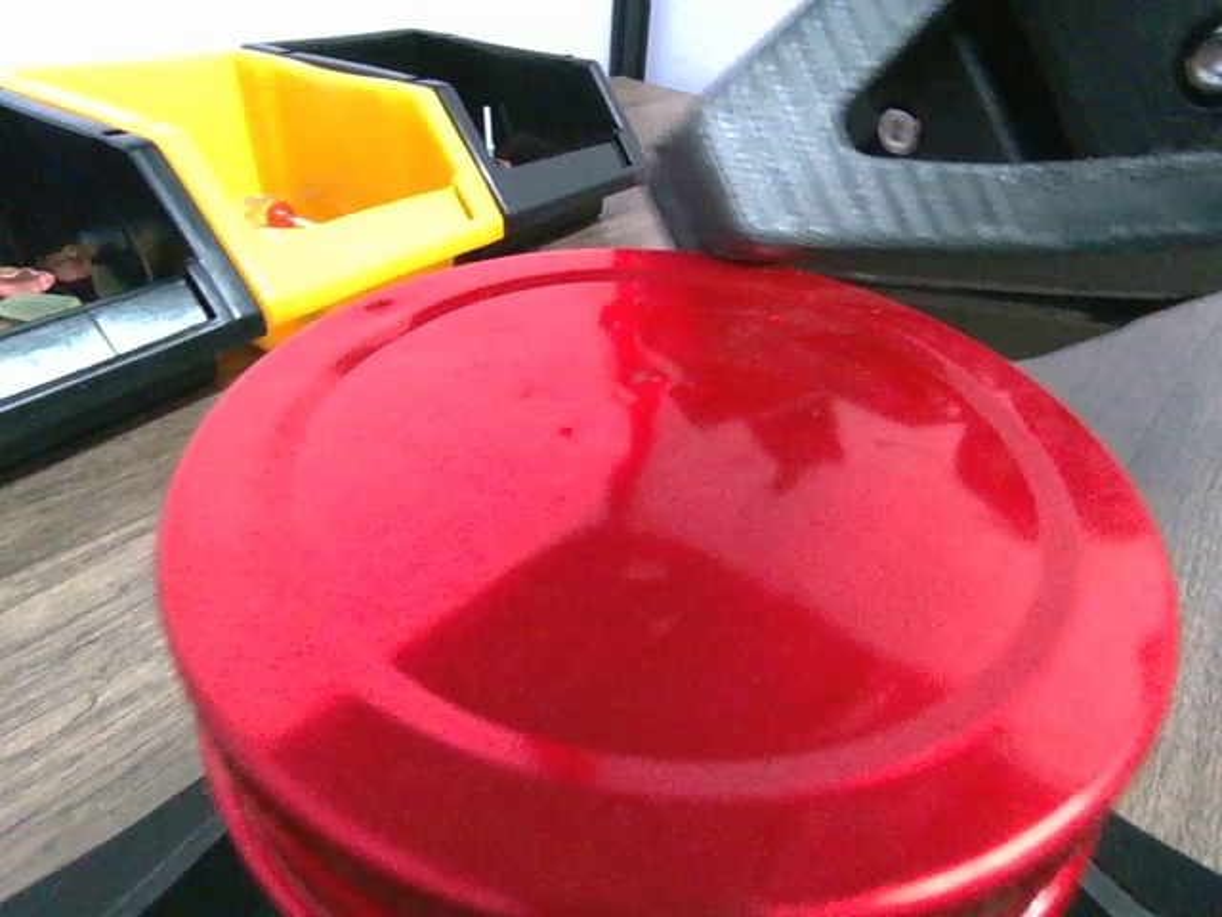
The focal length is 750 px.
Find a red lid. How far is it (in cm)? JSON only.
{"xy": [650, 612], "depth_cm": 5.0}
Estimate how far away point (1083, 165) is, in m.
0.081
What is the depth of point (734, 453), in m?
0.062
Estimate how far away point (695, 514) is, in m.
0.056
